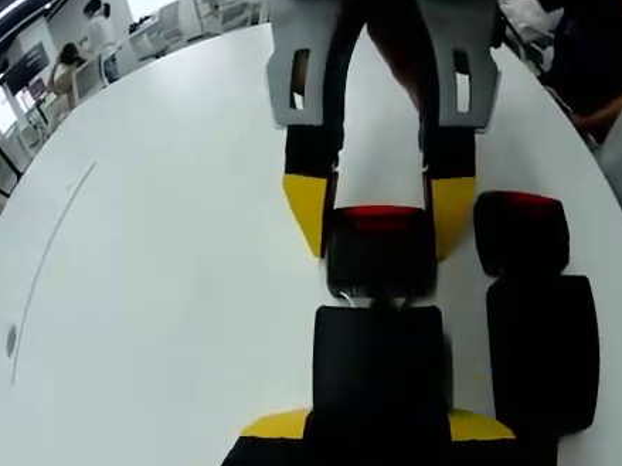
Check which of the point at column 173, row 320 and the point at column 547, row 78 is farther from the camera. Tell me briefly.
It's the point at column 547, row 78.
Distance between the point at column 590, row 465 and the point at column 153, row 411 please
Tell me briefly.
Best guess: 24.5 centimetres.
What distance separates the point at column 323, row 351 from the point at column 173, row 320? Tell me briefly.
roughly 10.9 centimetres
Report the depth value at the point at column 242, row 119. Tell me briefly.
Estimated at 27.1 centimetres.
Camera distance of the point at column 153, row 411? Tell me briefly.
Close to 13.4 centimetres.
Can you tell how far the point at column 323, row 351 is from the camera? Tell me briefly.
It's 10.3 centimetres away.
